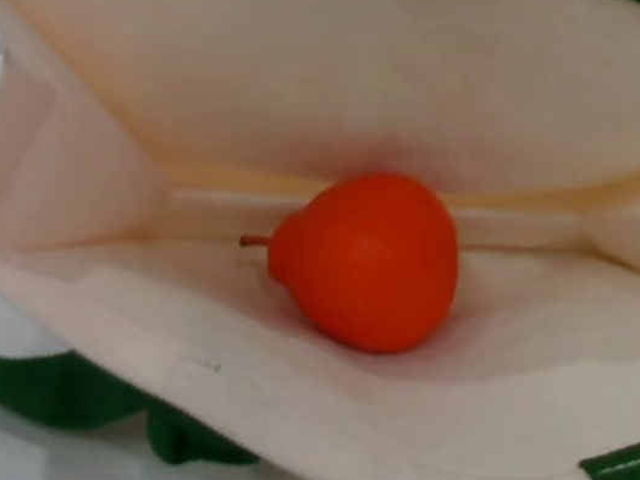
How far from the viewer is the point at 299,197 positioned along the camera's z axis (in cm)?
33.8

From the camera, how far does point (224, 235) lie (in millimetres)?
345

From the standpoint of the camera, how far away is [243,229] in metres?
0.343

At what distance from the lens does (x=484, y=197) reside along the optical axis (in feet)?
1.086

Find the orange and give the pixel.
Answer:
(368, 258)

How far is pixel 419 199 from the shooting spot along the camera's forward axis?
303 mm

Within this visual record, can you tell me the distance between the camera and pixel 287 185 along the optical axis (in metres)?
0.335

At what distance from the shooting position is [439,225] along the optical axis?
302 mm

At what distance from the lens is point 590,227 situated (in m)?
0.334
